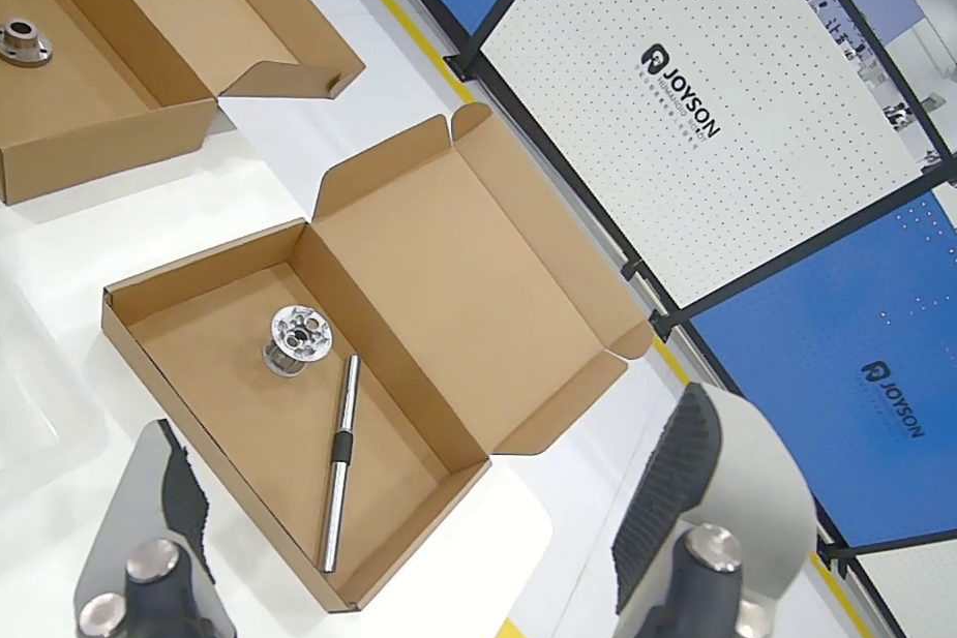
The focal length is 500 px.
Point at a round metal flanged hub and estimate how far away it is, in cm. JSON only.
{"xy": [17, 40], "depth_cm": 44.0}
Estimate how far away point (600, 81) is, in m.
1.702
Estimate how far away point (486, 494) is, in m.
0.559
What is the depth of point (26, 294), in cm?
38.9
